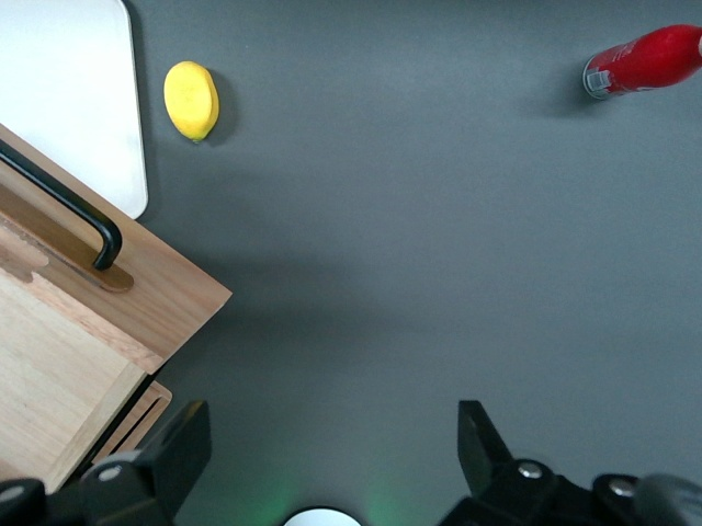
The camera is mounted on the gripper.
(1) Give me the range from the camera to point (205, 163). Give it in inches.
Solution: 20.8
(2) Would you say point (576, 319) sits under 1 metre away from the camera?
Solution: Yep
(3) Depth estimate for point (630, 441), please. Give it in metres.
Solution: 0.631
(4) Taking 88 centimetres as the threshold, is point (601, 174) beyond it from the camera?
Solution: Nope
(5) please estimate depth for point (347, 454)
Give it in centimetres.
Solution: 64.4
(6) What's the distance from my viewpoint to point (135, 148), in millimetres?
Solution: 522
